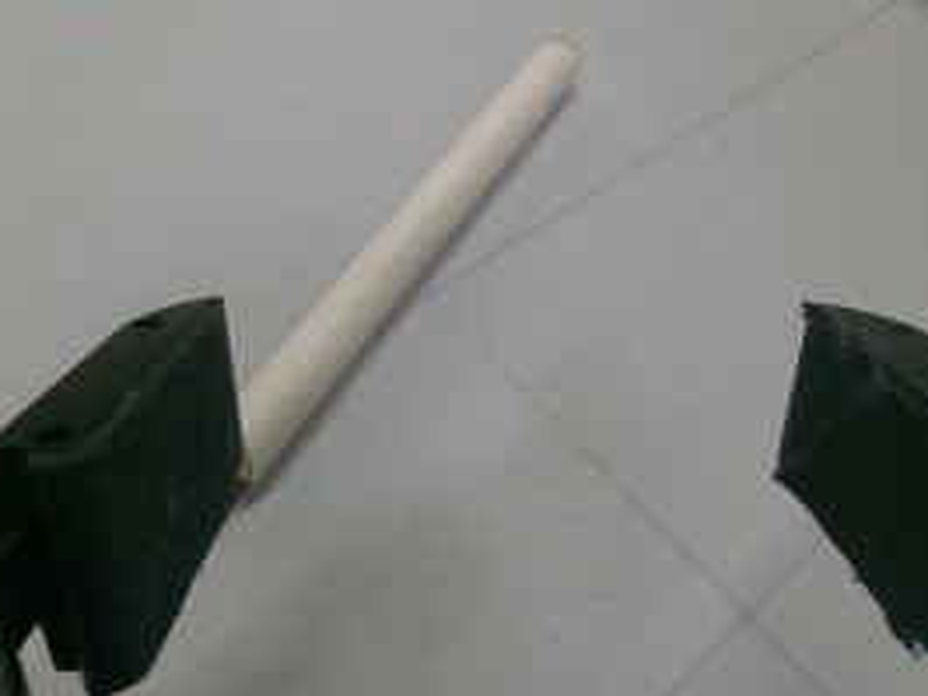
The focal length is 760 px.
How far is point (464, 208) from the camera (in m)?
0.169
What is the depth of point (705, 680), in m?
0.129
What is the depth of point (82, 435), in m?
0.072
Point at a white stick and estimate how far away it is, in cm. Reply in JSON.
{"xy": [288, 386], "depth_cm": 14.1}
